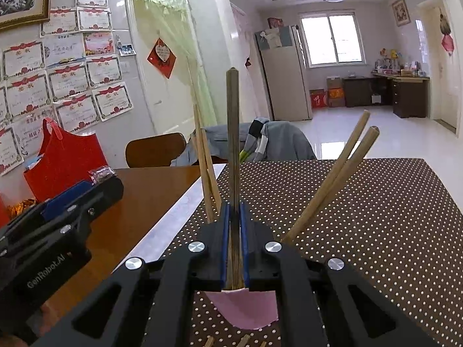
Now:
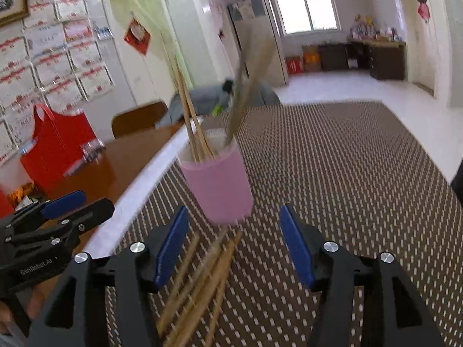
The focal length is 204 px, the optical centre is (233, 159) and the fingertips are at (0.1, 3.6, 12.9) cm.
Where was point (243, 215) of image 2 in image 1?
[270, 323]
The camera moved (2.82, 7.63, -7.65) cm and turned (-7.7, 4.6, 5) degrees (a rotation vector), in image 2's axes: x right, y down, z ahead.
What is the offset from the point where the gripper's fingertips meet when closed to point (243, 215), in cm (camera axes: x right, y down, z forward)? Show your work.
Match in image 1: (270, 323)
Lens distortion: too large to triangulate
Estimated depth: about 26.7 cm
Right of the camera: about 1.3 cm
Down from the camera: about 7.5 cm
From the fingertips = (right, down, depth) - fingertips = (1.3, 7.5, 26.7) - (0.1, 3.6, 12.9) = (1.2, 3.9, 13.8) cm
Between the fingers? no
